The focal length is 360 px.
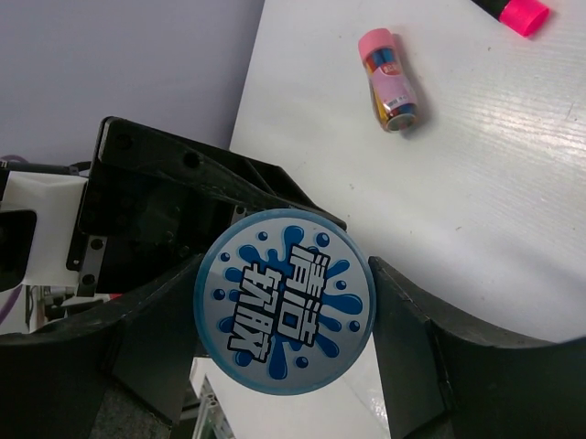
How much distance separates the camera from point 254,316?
125 mm

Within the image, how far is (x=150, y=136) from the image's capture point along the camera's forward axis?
176 millimetres

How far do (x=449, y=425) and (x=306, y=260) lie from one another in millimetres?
70

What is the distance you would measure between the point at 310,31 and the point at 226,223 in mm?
458

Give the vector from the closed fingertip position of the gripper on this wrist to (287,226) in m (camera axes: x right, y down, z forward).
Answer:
(0.001, -0.016, -0.019)

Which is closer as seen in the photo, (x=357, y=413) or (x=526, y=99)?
(x=526, y=99)

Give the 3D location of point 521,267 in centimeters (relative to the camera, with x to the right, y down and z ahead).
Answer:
(19.9, 4.6, 32.1)

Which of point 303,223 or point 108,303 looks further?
point 303,223

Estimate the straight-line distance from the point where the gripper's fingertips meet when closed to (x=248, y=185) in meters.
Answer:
0.050

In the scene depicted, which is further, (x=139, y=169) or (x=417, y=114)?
(x=417, y=114)

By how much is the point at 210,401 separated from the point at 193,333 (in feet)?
2.688

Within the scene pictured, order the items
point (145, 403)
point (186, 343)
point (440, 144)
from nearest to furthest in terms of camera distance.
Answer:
point (145, 403), point (186, 343), point (440, 144)

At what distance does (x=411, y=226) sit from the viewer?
0.417 meters

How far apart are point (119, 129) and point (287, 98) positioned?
49.0 centimetres

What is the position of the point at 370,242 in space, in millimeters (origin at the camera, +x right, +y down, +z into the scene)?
(90, 34, 467)

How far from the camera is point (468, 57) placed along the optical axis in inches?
14.34

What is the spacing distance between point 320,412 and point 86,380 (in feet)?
1.804

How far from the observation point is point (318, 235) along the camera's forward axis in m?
0.130

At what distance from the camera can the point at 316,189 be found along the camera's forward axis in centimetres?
55.8

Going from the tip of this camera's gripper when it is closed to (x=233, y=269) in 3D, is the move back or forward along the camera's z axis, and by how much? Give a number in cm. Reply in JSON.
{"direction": "back", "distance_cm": 2.1}

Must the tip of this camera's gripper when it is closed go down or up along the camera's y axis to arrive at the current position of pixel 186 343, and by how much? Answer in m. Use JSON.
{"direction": "down", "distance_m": 0.022}

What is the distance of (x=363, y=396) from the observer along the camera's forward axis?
0.470 metres

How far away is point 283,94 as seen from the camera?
0.635m

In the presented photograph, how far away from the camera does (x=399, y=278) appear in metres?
0.113

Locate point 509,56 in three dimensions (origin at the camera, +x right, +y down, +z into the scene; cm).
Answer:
(19.5, -15.1, 33.3)

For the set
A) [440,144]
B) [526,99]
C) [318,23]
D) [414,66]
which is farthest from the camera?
[318,23]

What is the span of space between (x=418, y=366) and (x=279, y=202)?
0.109m
